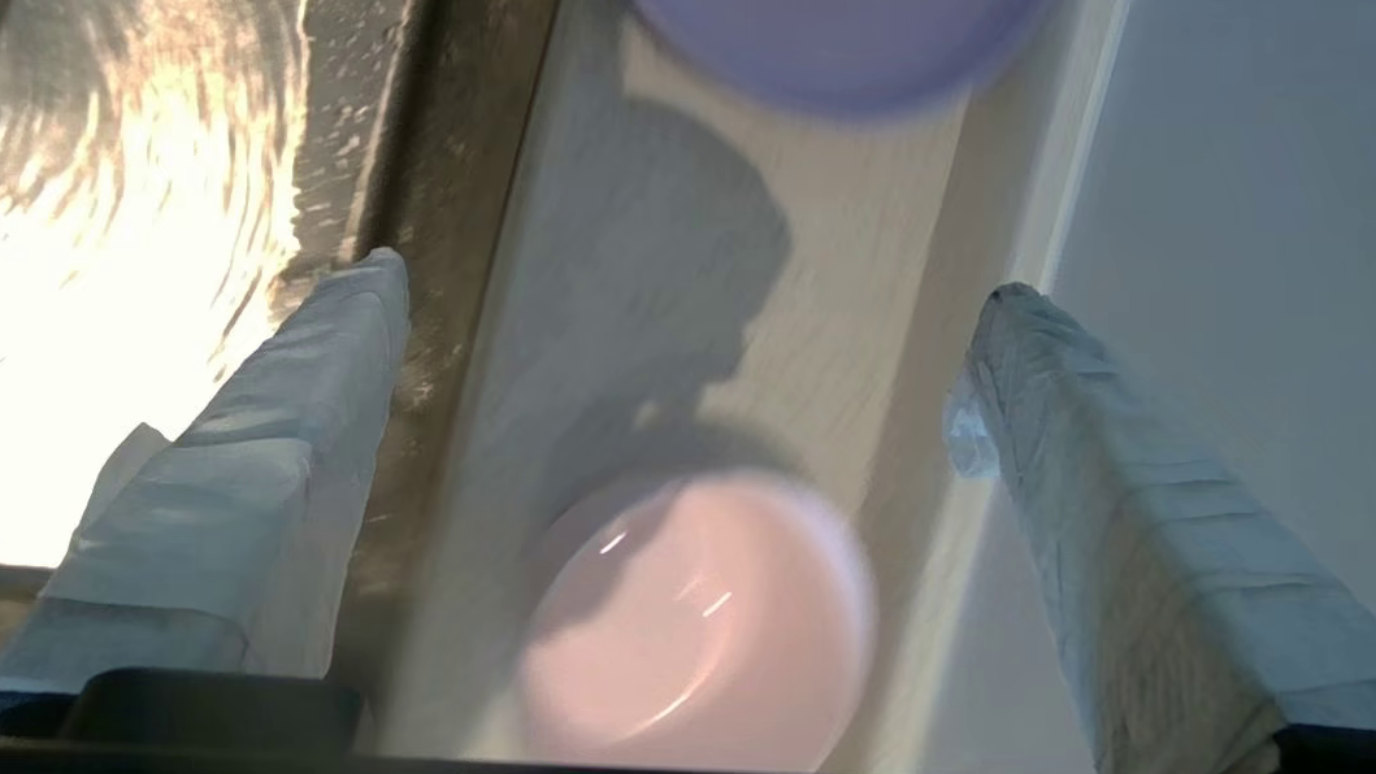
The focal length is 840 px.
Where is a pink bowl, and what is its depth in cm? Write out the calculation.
Location: (695, 622)
Edges: (534, 610), (873, 627)
Size in the image = √((873 − 534)² + (627 − 610)²) = 339 px
Actual size ≈ 12.3 cm
Depth = focal length × actual size ÷ size in the image = 840 × 12.3 ÷ 339 = 30.5 cm
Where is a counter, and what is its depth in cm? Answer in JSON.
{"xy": [817, 266], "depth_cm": 31.7}
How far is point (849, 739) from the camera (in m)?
0.32
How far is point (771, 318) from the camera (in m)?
0.31
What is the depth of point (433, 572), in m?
0.28
